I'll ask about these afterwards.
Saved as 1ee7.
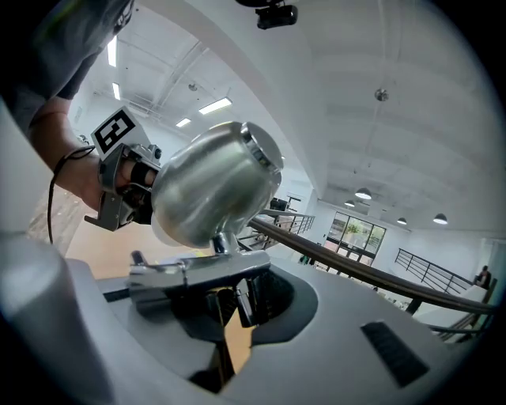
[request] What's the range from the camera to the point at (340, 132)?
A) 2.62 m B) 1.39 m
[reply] A)
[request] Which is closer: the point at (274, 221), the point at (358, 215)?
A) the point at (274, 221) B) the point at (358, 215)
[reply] A)
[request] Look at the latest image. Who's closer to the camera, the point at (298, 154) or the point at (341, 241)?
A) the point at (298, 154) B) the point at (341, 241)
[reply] A)
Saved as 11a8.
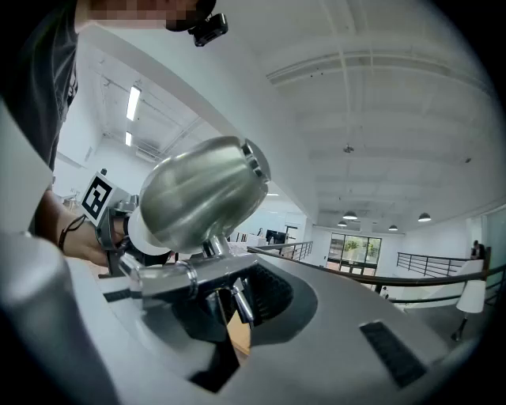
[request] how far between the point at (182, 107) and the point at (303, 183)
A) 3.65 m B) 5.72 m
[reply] A)
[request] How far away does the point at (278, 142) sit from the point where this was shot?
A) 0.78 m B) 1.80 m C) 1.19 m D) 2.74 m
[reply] B)
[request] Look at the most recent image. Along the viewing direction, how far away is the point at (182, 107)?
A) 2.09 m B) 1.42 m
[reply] A)
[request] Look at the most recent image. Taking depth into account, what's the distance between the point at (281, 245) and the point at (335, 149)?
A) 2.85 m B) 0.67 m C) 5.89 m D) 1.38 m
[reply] A)
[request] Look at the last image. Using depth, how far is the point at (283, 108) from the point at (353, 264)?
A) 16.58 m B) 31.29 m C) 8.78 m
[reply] C)
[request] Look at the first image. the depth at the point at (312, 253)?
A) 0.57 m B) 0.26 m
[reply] A)
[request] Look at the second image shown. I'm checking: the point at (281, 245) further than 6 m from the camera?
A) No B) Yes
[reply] A)
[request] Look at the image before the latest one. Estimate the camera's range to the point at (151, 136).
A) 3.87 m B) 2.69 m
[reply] A)
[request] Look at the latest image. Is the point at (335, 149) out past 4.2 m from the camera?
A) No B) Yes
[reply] A)
